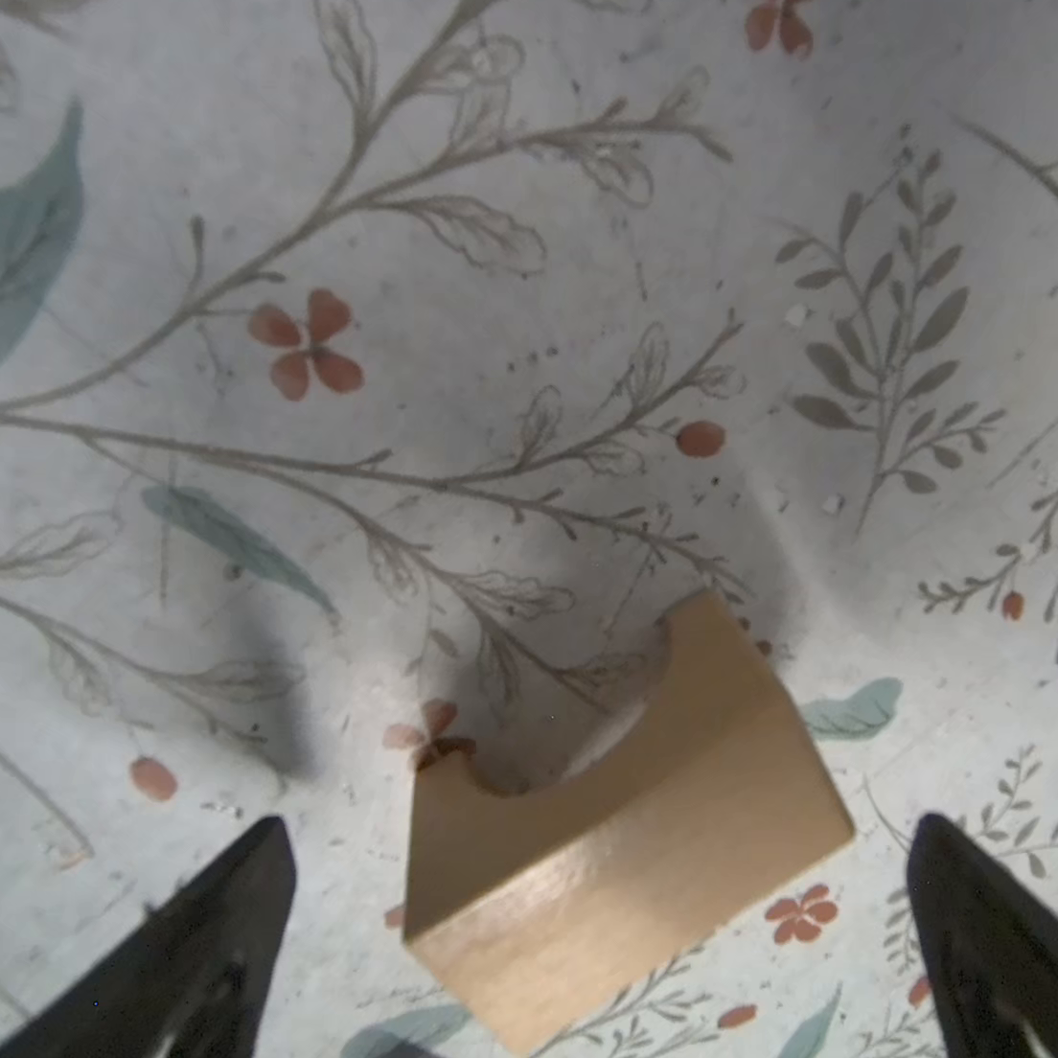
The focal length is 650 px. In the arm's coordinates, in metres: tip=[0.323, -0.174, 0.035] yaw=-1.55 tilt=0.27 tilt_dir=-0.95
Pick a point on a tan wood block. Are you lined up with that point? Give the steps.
Tan wood block: pixel (569, 882)
Going straight down, the gripper lands at: (594, 859)
Gap right in the picture ≈ -0.006 m
Gap up in the picture ≈ 0.005 m (measured parallel to the ground, though from here the point appears below the landing spot)
Picture right, in the arm's axes = (cos(yaw), sin(yaw)) = (cos(-1.55), sin(-1.55)) = (0.021, -1.000)
Picture up, in the arm's axes = (-sin(yaw), cos(yaw)) = (1.000, 0.021)
Move = gap right × picture right + gap up × picture up = -0.006 × (0.021, -1.000) + 0.005 × (1.000, 0.021) = (0.005, 0.006) m
Goal = tip + move = (0.323, -0.174) + (0.005, 0.006) = (0.328, -0.168) m
Distance to move = √(0.005² + 0.006²) = 0.008 m
Lined up (within 0.02 m)? 0.008 < 0.02, so yes
